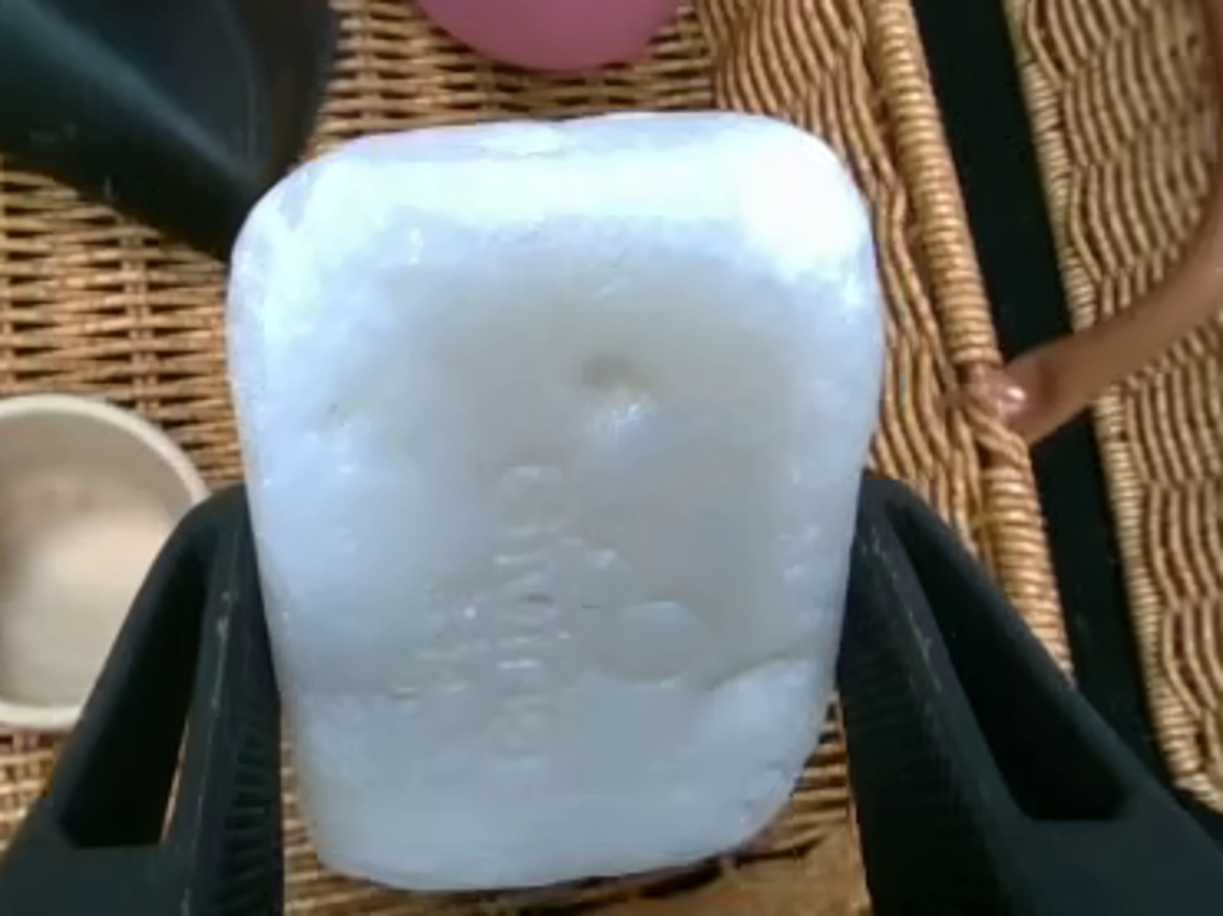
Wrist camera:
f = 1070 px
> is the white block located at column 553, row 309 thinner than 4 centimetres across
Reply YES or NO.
NO
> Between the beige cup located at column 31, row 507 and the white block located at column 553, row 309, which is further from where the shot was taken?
the beige cup
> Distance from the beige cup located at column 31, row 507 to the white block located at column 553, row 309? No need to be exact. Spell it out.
fourteen centimetres
